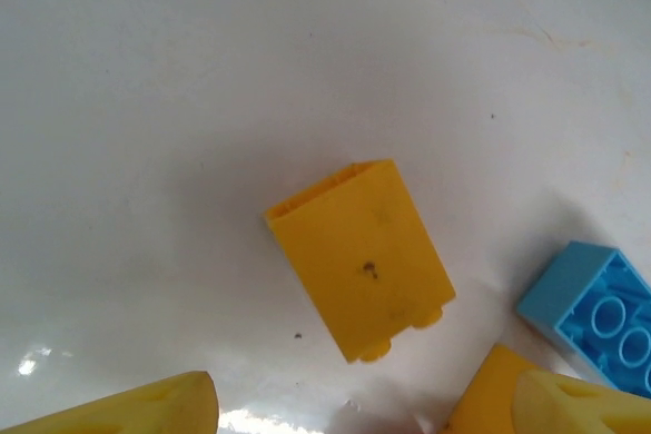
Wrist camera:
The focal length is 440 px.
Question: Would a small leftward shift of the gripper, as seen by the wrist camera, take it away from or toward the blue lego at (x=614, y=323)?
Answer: away from

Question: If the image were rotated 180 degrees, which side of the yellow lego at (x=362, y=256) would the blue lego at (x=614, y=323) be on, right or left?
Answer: left

